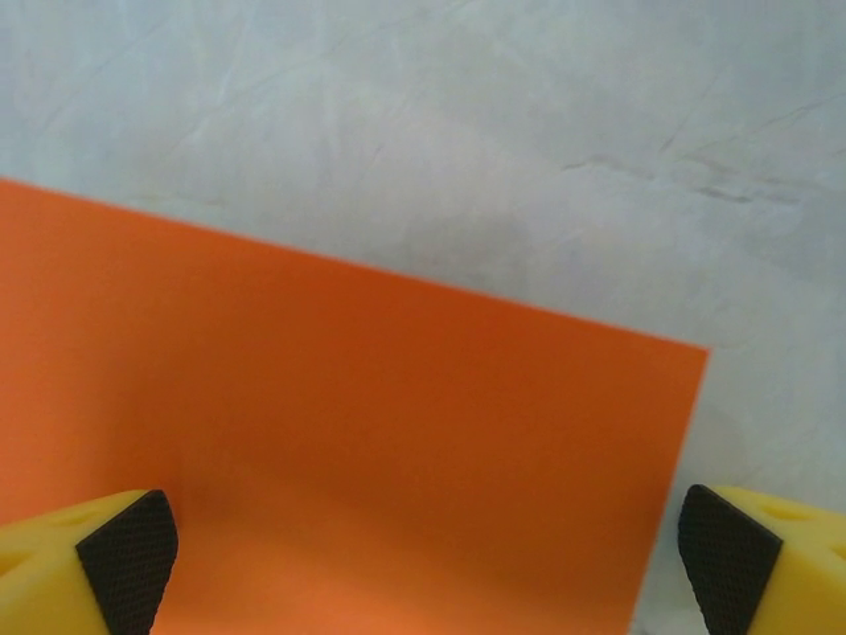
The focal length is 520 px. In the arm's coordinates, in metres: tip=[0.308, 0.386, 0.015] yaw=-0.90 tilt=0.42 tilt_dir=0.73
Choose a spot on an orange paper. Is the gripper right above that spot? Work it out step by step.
Orange paper: at (386, 453)
Going straight down, the gripper lands at: (425, 510)
Offset right in the picture ~ -0.007 m
Offset up in the picture ~ 0.011 m
Picture right, in the arm's axes = (cos(yaw), sin(yaw)) = (cos(-0.90), sin(-0.90)) = (0.622, -0.783)
Picture up, in the arm's axes = (-sin(yaw), cos(yaw)) = (0.783, 0.622)
Move = offset right * picture right + offset up * picture up = -0.007 * (0.622, -0.783) + 0.011 * (0.783, 0.622) = (0.004, 0.012) m
Target = tip + move = (0.308, 0.386) + (0.004, 0.012) = (0.312, 0.398) m
Length of the move = sqrt(0.004**2 + 0.012**2) = 0.013 m
Lined up (within 0.02 m)? 0.013 < 0.02, so yes
